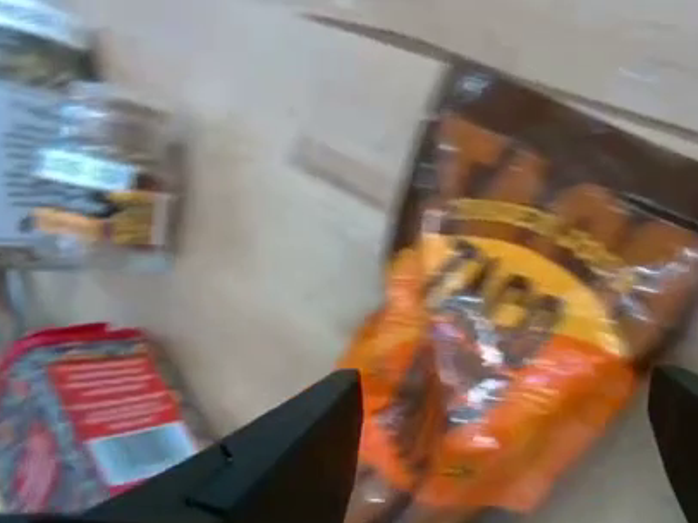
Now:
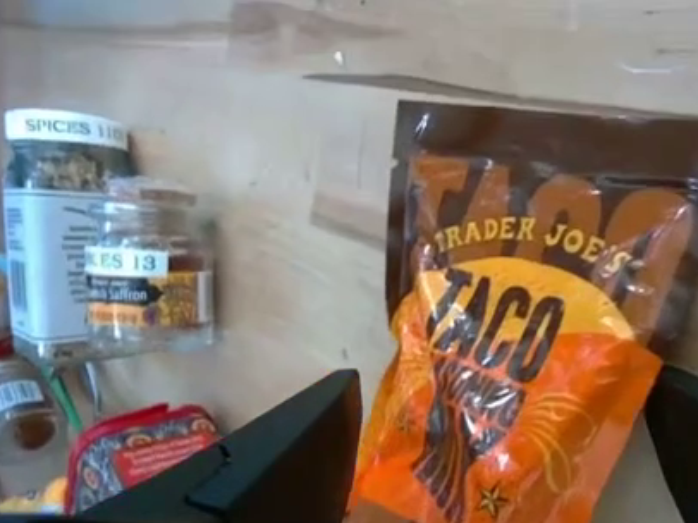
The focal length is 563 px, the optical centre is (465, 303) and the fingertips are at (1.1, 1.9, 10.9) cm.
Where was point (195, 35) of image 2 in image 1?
out of view
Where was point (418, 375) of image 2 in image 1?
[402, 331]
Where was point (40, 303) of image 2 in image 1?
out of view
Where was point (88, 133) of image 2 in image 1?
[47, 26]
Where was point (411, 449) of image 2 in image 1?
[380, 397]
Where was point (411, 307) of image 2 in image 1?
[408, 263]
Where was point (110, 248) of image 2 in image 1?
[68, 154]
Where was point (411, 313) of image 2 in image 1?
[407, 270]
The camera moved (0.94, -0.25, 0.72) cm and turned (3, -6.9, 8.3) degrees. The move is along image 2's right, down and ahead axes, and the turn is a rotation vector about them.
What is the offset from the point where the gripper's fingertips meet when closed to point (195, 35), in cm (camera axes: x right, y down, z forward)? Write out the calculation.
Same point in image 1: out of view, so can't triangulate
Estimated depth ≈ 21.5 cm
Right of the camera ≈ -10.5 cm
Down from the camera ≈ -10.3 cm
Offset = (right, down, depth) - fingertips = (-10.5, -10.3, 21.5) - (1.1, 1.9, 10.9) = (-11.6, -12.2, 10.6) cm
Between the fingers? no
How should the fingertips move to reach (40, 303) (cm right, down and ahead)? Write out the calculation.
Same point in image 1: out of view, so can't triangulate
Estimated depth ≈ 23.1 cm
Right of the camera ≈ -17.7 cm
Down from the camera ≈ 0.0 cm
Offset = (right, down, depth) - fingertips = (-17.7, 0.0, 23.1) - (1.1, 1.9, 10.9) = (-18.8, -1.9, 12.2) cm
Between the fingers? no
